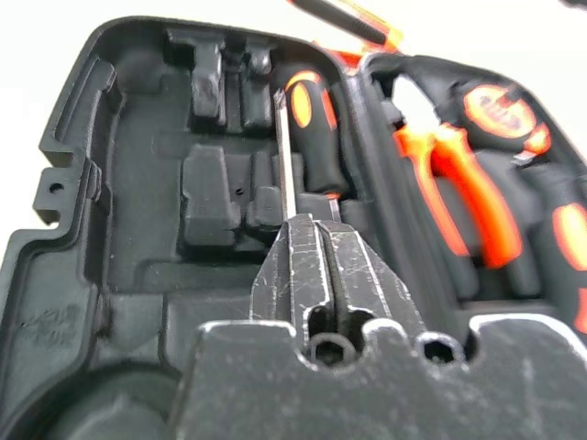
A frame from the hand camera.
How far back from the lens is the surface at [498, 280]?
163 millimetres from the camera.

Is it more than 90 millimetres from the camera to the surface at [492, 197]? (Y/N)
Y

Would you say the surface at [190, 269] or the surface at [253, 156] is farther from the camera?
The surface at [253, 156], by depth.

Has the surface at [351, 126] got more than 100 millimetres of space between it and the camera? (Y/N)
Y

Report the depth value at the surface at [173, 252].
Its depth is about 147 millimetres.

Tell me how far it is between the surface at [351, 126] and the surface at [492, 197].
The distance is about 79 millimetres.

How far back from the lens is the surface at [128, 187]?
It's about 158 millimetres away.

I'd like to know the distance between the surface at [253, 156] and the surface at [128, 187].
Roughly 57 millimetres in a straight line.

